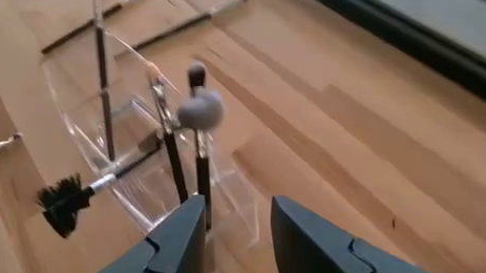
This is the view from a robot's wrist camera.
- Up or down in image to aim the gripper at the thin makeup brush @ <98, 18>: Up.
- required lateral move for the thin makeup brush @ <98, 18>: Left.
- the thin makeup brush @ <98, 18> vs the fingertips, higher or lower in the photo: Higher.
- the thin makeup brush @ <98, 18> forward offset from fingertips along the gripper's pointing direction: 12.9 inches.
